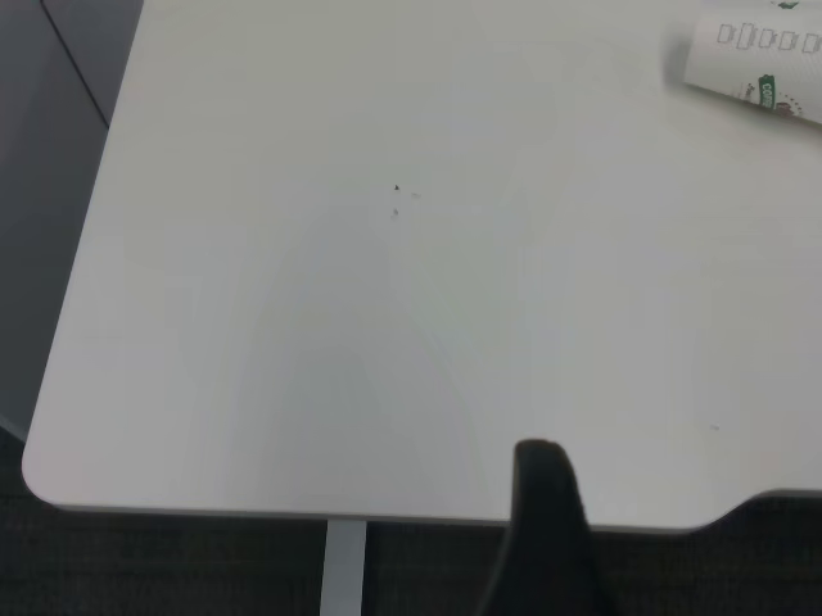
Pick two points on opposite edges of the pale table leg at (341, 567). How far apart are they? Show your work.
Physical span ~ 5.9 cm
Edge pixels: (324, 566), (363, 569)
Span in pixels = sqrt((363 - 324)**2 + (569 - 566)**2) = 39 px
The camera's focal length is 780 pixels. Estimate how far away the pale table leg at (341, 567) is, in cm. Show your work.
Distance = focal length * physical span / span in pixels = 780 * 5.9 / 39 = 118.0 cm
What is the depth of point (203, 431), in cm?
48.8
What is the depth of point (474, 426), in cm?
48.7
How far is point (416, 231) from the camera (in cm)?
55.2
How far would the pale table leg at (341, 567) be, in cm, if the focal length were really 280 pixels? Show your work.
Distance = focal length * physical span / span in pixels = 280 * 5.9 / 39 = 42.4 cm
